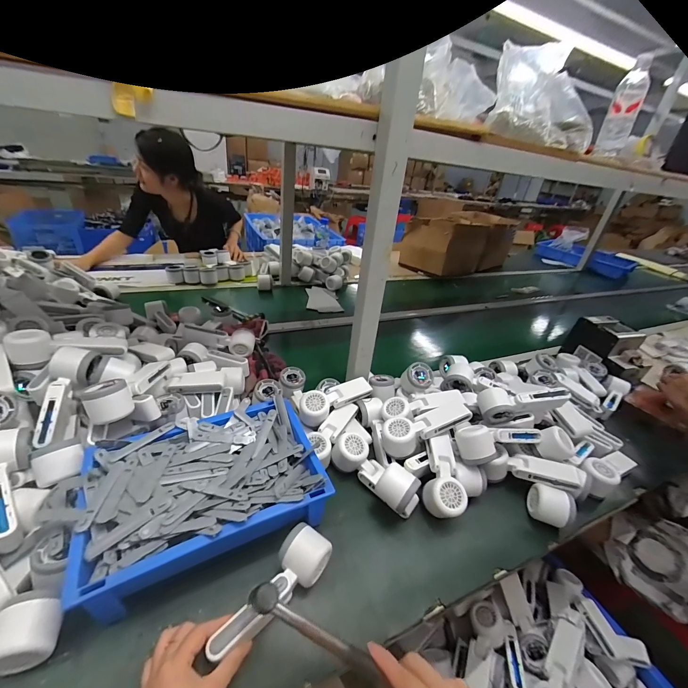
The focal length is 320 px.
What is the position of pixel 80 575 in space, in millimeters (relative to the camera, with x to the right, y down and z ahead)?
(-286, 251, 344)

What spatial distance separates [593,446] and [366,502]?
0.511 m

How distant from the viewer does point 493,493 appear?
0.561 metres

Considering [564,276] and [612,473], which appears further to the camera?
[564,276]

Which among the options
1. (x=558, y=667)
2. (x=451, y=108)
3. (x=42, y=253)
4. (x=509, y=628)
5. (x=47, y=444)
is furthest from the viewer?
(x=42, y=253)

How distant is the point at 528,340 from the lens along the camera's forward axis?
2218mm

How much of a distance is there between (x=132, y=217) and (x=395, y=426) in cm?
143.9

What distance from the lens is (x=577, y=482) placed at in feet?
1.750

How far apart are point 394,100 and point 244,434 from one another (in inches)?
21.49

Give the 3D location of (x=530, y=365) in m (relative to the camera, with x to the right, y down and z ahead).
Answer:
(0.492, 0.056, 0.833)

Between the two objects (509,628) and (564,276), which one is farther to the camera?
(564,276)

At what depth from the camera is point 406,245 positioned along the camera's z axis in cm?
164.7

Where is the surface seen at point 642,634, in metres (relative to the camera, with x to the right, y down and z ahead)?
(0.771, 0.747, 0.816)

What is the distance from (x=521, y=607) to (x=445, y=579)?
1.127 ft

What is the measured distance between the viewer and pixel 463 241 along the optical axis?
160.1cm

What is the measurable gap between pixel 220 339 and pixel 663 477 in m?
1.336

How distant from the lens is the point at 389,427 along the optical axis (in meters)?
0.556

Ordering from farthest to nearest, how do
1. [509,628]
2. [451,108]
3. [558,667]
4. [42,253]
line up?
[42,253], [451,108], [509,628], [558,667]

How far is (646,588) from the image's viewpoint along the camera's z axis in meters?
0.733

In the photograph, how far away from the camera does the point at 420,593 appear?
0.425m

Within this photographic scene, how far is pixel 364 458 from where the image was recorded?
0.551 m

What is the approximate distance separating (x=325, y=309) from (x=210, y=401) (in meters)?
0.613

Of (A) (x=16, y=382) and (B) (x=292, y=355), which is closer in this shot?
(A) (x=16, y=382)
